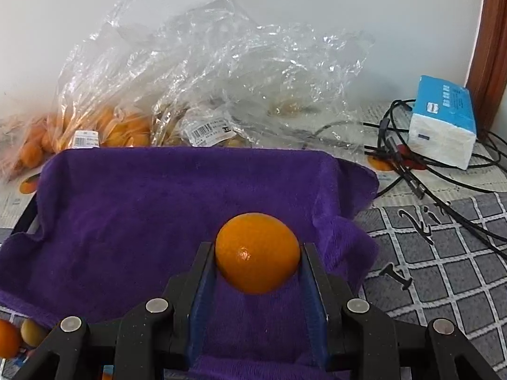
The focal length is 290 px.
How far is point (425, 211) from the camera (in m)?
0.26
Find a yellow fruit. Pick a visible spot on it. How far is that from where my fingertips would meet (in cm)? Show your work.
Where the fingertips would meet: pixel (259, 257), depth: about 12.9 cm
Yellow fruit: pixel (257, 252), depth: about 10.1 cm
Ahead = object depth - fingertip depth = 10.1 - 12.9 = -2.8 cm
Right of the fingertips: about -0.1 cm
Down from the fingertips: about -1.0 cm
Distance = sqrt(ahead^2 + right^2 + down^2) = sqrt((-2.8)^2 + (-0.1)^2 + (-1.0)^2) = 3.0 cm
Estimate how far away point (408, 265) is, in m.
0.22
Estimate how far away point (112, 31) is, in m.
0.26
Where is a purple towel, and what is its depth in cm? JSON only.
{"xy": [127, 218], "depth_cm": 27.5}
